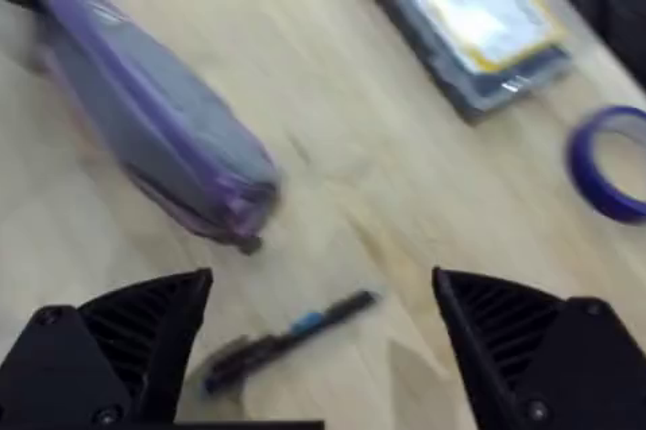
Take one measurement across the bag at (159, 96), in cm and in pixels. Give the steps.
Real span ≈ 7.3 cm
Edge pixels: (111, 148), (188, 67)
Apparent span = √((188 − 111)² + (148 − 67)²) = 112 px
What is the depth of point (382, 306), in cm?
35.6
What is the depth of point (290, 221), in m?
0.366
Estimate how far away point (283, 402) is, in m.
0.327
